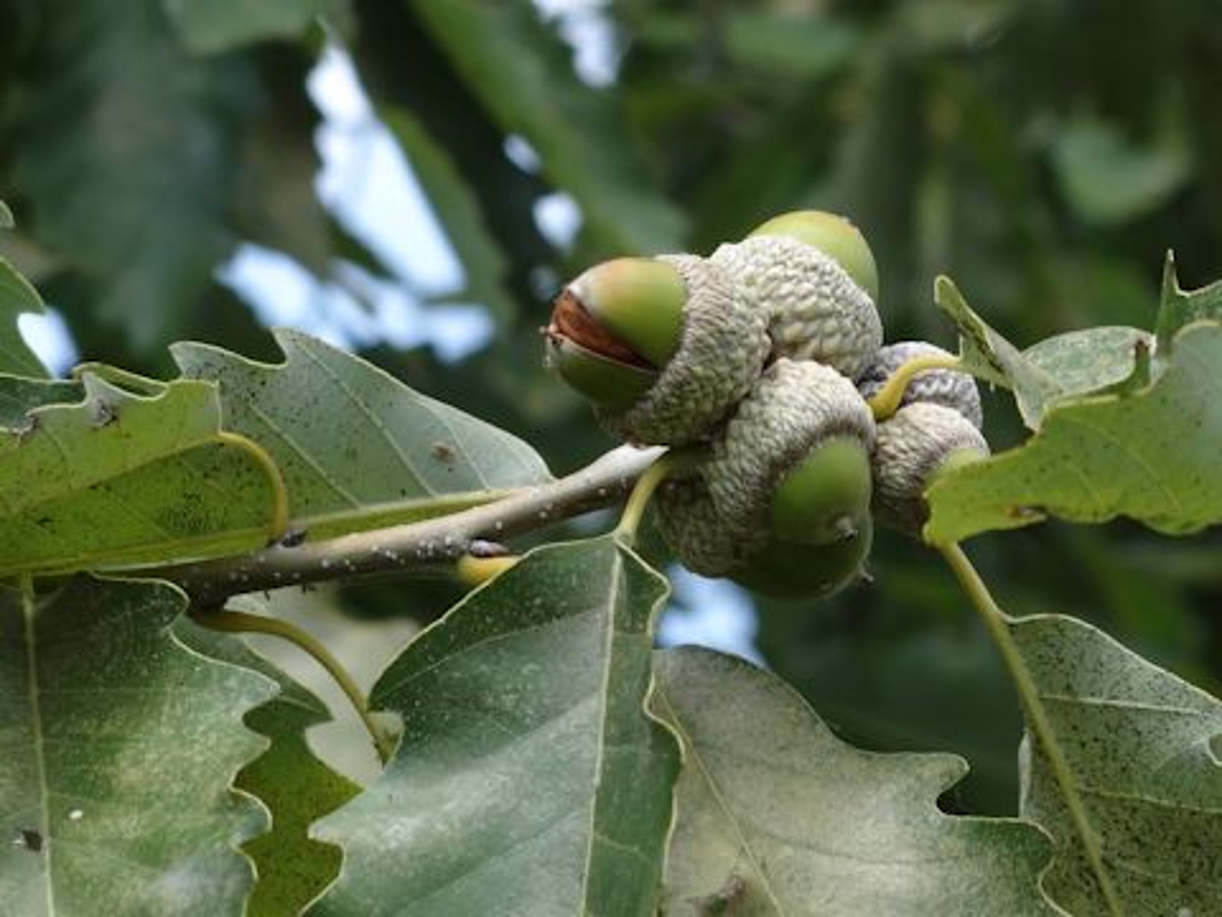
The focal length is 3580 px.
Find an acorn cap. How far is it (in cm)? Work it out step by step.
Position in the image: (698, 362)
Opposite edges: (658, 444), (734, 286)
Apparent size = √((734 − 658)² + (444 − 286)²) = 175 px
Actual size ≈ 1.8 cm
Distance from the camera = focal length × actual size ÷ apparent size = 3580 × 1.8 ÷ 175 = 36.8 cm
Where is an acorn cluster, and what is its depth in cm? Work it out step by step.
Position in the image: (765, 401)
Opposite edges: (591, 268), (922, 523)
Apparent size = √((922 − 591)² + (523 − 268)²) = 418 px
Actual size ≈ 4.3 cm
Distance from the camera = focal length × actual size ÷ apparent size = 3580 × 4.3 ÷ 418 = 36.8 cm
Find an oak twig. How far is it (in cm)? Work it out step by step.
Position in the image: (411, 538)
Opposite edges: (126, 574), (660, 452)
Apparent size = √((660 − 126)² + (574 − 452)²) = 548 px
Actual size ≈ 5.7 cm
Distance from the camera = focal length × actual size ÷ apparent size = 3580 × 5.7 ÷ 548 = 37.2 cm
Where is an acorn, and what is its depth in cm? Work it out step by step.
Position in the image: (780, 487)
Opposite edges: (731, 576), (843, 378)
Apparent size = √((843 − 731)² + (576 − 378)²) = 227 px
Actual size ≈ 2.3 cm
Distance from the camera = focal length × actual size ÷ apparent size = 3580 × 2.3 ÷ 227 = 36.3 cm
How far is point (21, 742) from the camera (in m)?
0.353
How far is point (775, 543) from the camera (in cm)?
36.6
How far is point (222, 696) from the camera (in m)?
0.349
